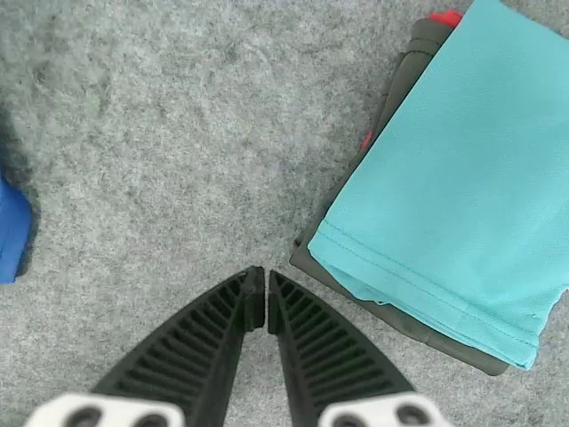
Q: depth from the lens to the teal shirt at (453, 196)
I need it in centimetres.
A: 21.4 centimetres
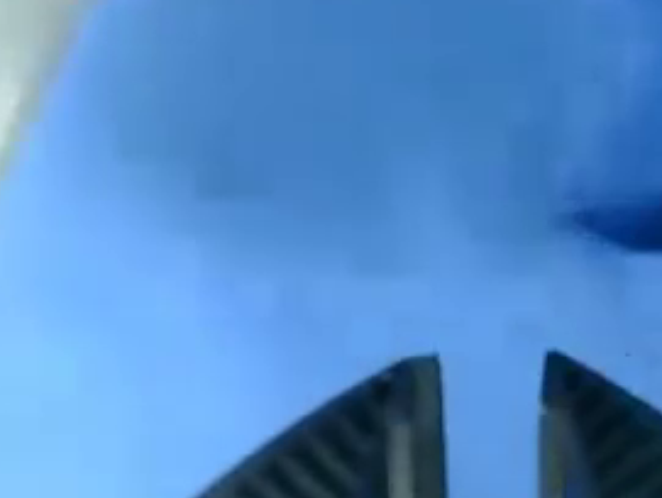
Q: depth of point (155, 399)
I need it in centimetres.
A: 16.3 centimetres
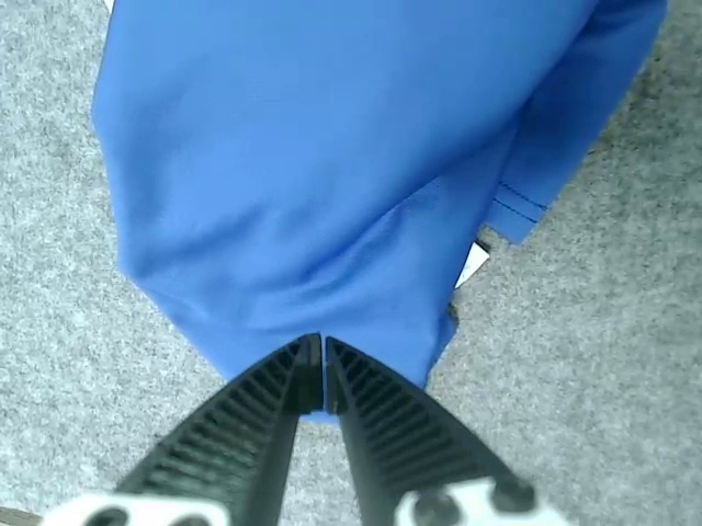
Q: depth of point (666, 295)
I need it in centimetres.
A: 21.4 centimetres
